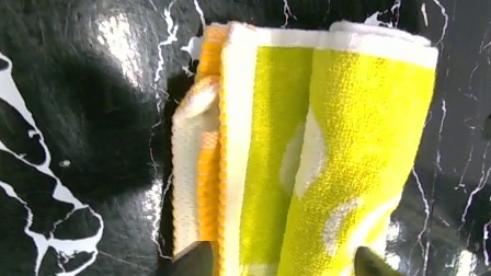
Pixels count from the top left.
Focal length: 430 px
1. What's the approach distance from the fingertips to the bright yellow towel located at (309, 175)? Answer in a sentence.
In the pointing direction, the distance still to close between the jaws and the bright yellow towel located at (309, 175) is 0.032 meters.
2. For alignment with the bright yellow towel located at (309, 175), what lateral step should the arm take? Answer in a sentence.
The lateral move that lines the hand up with the bright yellow towel located at (309, 175) is 0.010 meters right.
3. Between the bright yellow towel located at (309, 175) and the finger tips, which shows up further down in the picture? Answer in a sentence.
In the picture, the finger tips appear further down.
